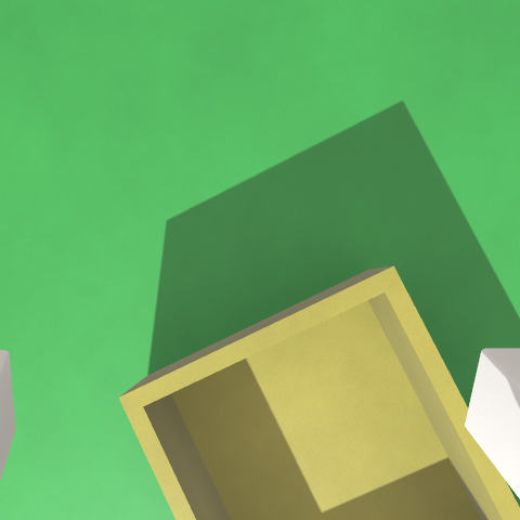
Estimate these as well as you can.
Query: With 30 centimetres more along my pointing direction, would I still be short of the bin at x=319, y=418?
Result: no
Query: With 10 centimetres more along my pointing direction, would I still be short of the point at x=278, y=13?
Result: yes
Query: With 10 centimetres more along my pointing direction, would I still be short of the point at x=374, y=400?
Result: yes
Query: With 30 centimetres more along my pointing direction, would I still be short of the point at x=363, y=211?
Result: no
